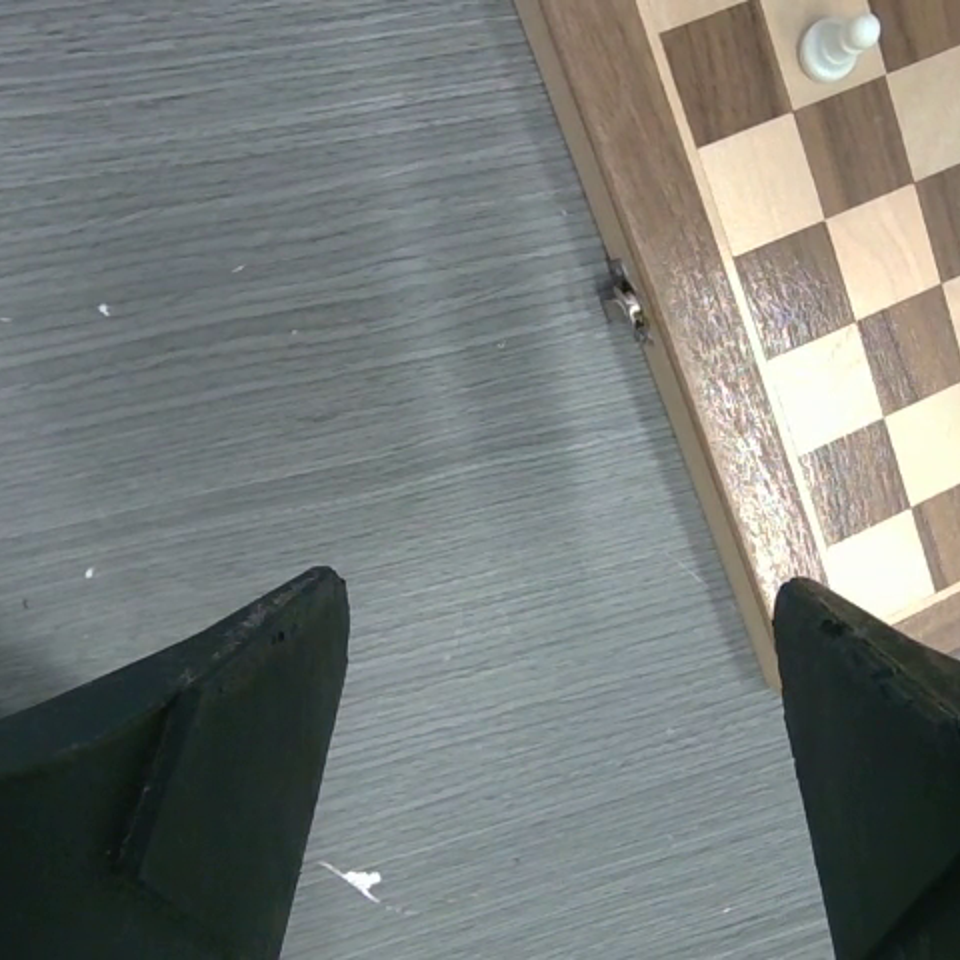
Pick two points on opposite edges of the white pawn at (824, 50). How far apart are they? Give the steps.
True size ≈ 2.0 cm
Endpoints: (798, 53), (874, 45)
Size in the image = sqrt((874 - 798)^2 + (53 - 45)^2) = 76 px
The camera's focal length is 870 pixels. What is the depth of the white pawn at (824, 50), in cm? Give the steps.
Depth = focal length * true size / size in the image = 870 * 2.0 / 76 = 22.9 cm
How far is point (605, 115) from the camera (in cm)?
22.6
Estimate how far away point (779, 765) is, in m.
0.30
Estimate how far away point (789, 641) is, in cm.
13.6
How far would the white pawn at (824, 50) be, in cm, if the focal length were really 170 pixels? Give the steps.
Depth = focal length * true size / size in the image = 170 * 2.0 / 76 = 4.5 cm
